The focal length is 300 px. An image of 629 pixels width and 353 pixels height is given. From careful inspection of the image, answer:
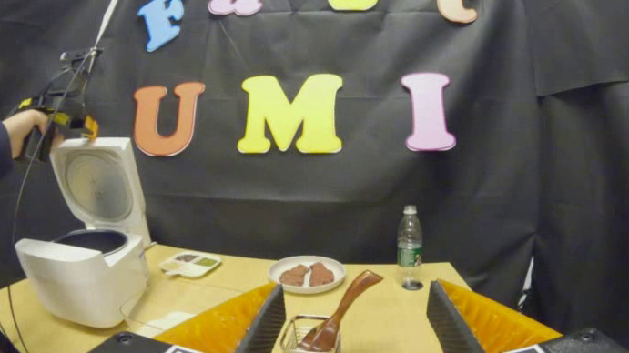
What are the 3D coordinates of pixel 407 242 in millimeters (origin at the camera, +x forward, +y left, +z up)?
(634, -212, -176)

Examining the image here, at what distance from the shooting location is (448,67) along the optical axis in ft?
2.708

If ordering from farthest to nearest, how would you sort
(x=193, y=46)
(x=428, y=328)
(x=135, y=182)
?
(x=193, y=46), (x=135, y=182), (x=428, y=328)

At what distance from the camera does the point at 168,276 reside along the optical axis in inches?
26.63

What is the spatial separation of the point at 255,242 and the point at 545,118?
110.2cm

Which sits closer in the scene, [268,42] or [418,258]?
[418,258]

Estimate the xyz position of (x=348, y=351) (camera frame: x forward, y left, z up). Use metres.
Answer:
(0.394, -0.044, -0.327)

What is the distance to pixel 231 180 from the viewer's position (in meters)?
0.940

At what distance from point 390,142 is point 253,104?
0.471 metres

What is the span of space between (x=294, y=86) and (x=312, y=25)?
0.273m

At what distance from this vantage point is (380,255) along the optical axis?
35.30 inches

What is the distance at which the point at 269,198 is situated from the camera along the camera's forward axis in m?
0.927

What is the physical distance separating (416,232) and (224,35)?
0.988 metres

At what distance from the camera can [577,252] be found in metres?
0.576

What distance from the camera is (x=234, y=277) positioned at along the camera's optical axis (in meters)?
0.704

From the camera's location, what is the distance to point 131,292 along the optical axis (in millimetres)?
446

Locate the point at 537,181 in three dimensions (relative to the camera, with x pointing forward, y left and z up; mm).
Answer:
(779, -757, -24)

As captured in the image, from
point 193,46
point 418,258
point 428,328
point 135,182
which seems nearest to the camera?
point 428,328

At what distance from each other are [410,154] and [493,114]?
33.9cm

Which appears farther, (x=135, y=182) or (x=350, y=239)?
(x=350, y=239)

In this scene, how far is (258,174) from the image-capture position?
0.932 metres

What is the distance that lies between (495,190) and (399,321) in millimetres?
614
